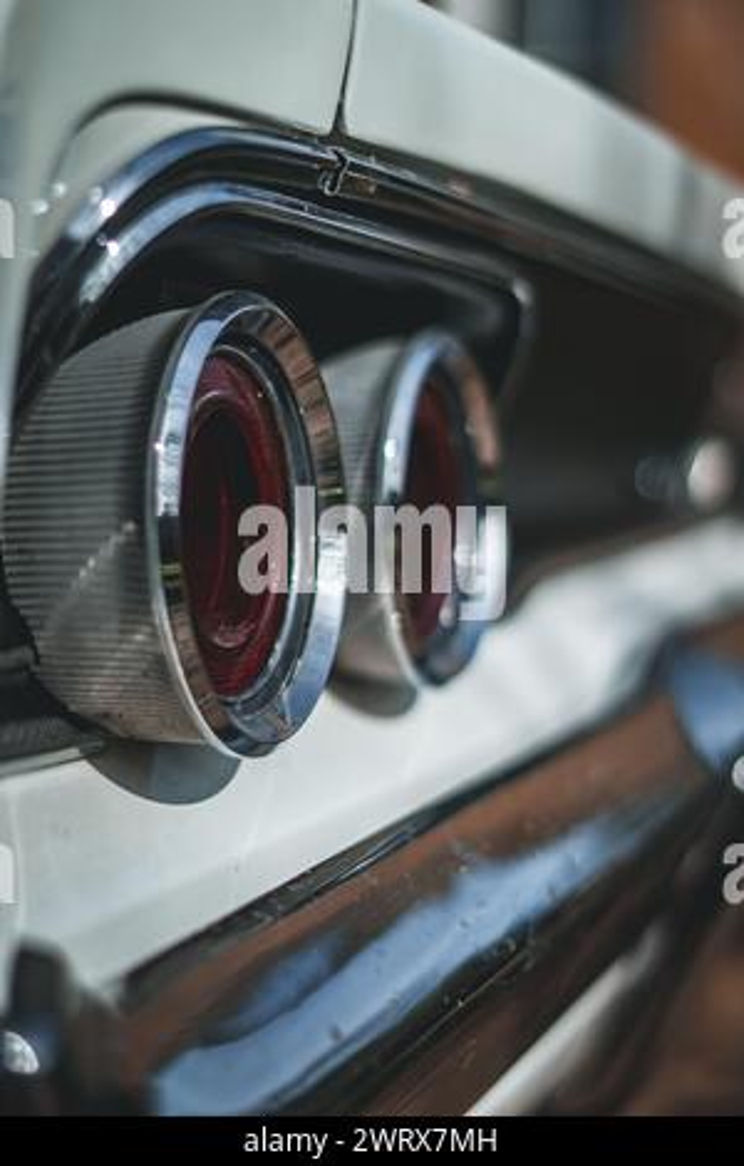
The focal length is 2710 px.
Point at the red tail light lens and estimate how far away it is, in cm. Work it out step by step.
Position in the image: (217, 514)
Edges: (226, 356), (229, 695)
Size in the image = √((229 − 226)² + (695 − 356)²) = 339 px
Actual size ≈ 10.7 cm
Depth = focal length × actual size / size in the image = 2710 × 10.7 / 339 = 85.5 cm
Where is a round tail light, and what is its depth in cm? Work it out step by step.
Position in the image: (420, 470)
Edges: (400, 708), (420, 336)
Size in the image = √((420 − 400)² + (708 − 336)²) = 373 px
Actual size ≈ 13.3 cm
Depth = focal length × actual size / size in the image = 2710 × 13.3 / 373 = 96.6 cm
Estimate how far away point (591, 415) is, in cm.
129.1
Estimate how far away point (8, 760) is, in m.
0.791
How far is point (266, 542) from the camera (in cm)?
86.1
